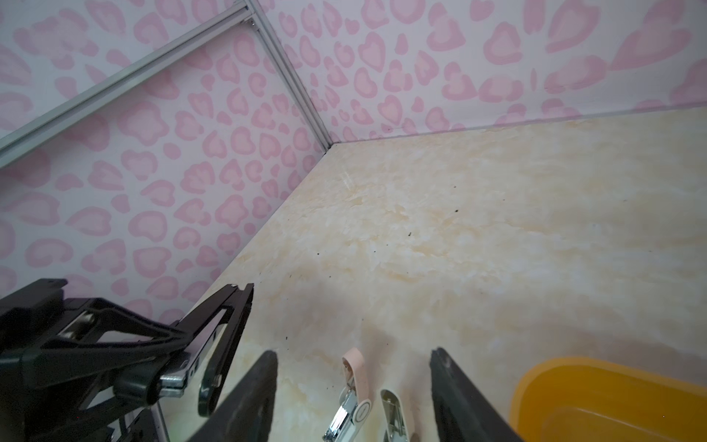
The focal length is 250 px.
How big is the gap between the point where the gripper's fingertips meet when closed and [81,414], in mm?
195

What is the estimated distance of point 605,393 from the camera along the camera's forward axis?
0.584 feet

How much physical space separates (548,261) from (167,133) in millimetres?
758

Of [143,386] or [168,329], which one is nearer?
[143,386]

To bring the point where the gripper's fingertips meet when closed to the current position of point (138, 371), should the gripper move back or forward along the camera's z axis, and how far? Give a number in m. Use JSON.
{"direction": "forward", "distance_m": 0.073}

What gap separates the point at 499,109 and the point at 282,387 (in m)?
0.600

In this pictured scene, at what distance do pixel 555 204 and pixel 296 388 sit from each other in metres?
0.413

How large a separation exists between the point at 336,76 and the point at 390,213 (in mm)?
424

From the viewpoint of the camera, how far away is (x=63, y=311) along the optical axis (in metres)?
0.173

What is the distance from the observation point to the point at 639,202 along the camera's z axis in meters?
0.284

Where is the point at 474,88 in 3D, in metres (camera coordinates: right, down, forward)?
(0.247, -0.251, 0.497)

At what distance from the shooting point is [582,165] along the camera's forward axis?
34.7 cm

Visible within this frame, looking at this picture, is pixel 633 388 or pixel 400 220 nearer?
pixel 633 388

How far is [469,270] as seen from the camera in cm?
32.5

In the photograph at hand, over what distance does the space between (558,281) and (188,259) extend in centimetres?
74.8

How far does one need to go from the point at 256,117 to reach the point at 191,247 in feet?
1.243

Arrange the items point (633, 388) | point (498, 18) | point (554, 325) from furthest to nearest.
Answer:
point (498, 18), point (554, 325), point (633, 388)

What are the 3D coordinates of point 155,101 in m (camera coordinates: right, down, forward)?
(-0.440, -0.253, 0.555)

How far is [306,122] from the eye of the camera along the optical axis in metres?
0.829

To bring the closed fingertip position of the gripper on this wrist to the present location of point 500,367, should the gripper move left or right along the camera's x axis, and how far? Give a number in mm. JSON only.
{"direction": "right", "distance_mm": 149}

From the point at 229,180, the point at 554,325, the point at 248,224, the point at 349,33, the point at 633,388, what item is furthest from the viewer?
the point at 248,224

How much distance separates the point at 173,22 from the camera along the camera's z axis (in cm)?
55.8

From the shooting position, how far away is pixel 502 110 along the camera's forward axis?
1.622 feet

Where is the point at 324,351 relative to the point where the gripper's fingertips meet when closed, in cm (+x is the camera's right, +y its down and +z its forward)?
(-3.7, 11.9, 25.2)

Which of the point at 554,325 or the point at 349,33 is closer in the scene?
the point at 554,325

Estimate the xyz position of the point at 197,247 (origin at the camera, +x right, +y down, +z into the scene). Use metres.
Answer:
(-0.405, 0.064, 0.652)

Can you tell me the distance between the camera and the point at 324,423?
0.288 meters
